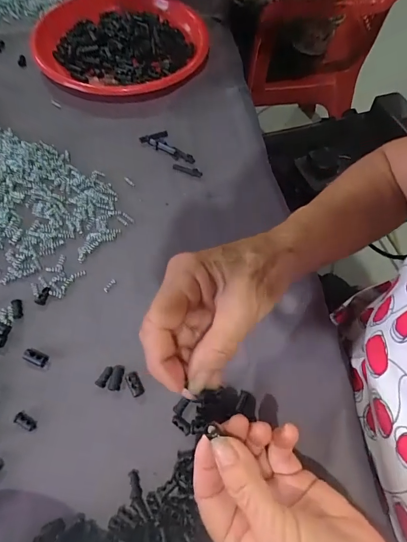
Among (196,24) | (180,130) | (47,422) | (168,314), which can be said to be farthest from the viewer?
(196,24)

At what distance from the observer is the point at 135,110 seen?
1.467 feet

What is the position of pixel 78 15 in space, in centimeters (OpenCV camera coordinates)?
(-17.9, -36.7, 53.5)

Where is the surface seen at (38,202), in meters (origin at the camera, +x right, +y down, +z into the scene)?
(-0.168, -0.070, 0.383)

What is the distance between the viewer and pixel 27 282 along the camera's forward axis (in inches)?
13.51

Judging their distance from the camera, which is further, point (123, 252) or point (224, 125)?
point (224, 125)

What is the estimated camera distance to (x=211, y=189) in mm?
402

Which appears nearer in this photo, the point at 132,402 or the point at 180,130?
the point at 132,402

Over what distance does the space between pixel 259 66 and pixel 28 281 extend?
61.8cm

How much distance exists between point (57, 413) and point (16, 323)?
0.088 metres

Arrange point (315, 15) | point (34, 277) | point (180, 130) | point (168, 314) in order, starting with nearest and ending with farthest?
point (168, 314)
point (34, 277)
point (180, 130)
point (315, 15)

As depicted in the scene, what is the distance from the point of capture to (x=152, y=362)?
0.706 ft

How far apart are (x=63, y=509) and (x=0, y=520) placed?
4.1 centimetres

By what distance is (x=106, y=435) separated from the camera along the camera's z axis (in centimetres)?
29.2

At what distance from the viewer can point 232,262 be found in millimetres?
227

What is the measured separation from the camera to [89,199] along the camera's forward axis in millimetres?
388

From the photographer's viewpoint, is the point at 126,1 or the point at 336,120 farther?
the point at 336,120

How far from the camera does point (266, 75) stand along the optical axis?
0.744m

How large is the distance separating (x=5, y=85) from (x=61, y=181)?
0.178m

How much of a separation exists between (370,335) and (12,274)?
31.2 cm

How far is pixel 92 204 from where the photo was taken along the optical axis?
385mm

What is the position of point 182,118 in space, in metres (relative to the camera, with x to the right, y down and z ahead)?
(-0.025, -0.181, 0.439)

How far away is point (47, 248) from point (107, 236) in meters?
0.057
